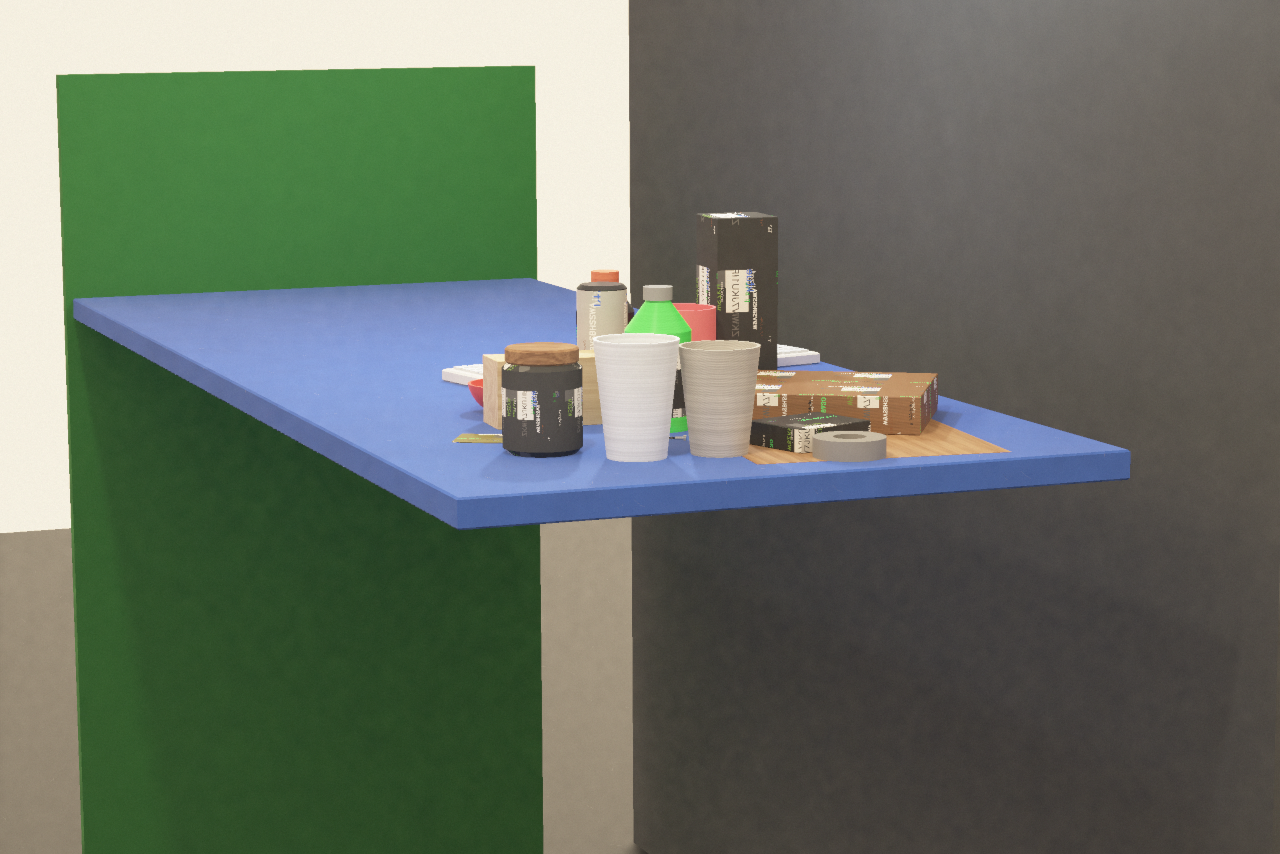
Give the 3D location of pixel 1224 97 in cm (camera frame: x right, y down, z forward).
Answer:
(58.6, -33.0, 310.3)

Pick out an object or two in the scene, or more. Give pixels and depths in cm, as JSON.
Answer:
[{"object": "cup", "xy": [636, 393], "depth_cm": 291.7}]

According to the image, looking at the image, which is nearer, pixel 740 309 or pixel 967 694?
pixel 740 309

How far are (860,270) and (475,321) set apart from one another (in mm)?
518

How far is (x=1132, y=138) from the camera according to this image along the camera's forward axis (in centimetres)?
327.6

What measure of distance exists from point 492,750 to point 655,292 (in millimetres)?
1718

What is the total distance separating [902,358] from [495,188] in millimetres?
952

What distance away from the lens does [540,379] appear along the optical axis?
2.94 metres

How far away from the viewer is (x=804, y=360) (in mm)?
3611

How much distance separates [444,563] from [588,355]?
1.49 meters

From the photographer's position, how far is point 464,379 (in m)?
3.45

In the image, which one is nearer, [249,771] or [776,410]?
[776,410]

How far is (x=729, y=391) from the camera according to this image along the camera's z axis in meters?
2.94

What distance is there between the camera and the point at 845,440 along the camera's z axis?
9.624 feet

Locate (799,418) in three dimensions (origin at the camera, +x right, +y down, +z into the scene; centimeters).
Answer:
(15.7, -0.8, 304.0)

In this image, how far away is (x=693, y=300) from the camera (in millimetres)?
4451

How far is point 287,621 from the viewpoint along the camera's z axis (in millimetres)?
4540

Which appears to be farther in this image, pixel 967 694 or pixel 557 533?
pixel 557 533
